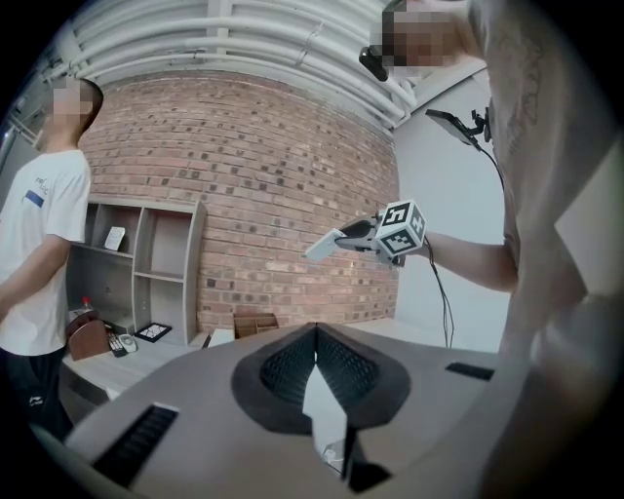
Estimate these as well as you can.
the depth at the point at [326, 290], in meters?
Maybe 0.86 meters.
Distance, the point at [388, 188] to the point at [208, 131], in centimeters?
That's roughly 140 centimeters.
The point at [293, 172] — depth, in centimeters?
About 81 centimeters from the camera.
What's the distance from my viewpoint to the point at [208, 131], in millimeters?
About 610 millimeters.
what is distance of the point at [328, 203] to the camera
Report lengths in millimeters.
The camera is 893 millimeters from the point at [328, 203].
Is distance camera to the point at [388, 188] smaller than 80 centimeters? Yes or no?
no
